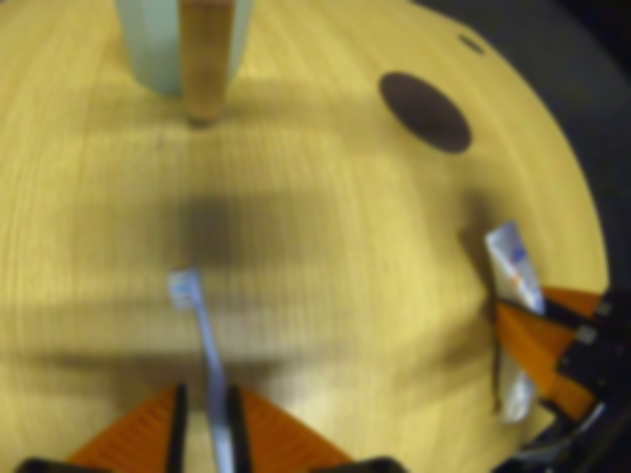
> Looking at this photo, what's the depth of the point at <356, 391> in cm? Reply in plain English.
The range from the camera to the point at <356, 391> is 15.9 cm.
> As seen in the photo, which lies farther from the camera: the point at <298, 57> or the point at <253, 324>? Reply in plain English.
Comparing the point at <298, 57> with the point at <253, 324>, the object at greater depth is the point at <298, 57>.
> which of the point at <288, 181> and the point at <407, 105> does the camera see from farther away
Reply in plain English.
Out of the point at <288, 181> and the point at <407, 105>, the one further from the camera is the point at <407, 105>.
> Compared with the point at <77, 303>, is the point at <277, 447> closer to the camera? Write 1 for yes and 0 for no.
1
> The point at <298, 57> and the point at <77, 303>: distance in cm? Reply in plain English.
Measured in 3D, the distance from the point at <298, 57> to the point at <77, 303> is 24.5 cm.
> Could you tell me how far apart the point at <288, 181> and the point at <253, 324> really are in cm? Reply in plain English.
distance from the point at <288, 181> to the point at <253, 324> is roughly 9.0 cm
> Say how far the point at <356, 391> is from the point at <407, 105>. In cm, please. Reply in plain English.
The straight-line distance between the point at <356, 391> and the point at <407, 105> is 23.5 cm.
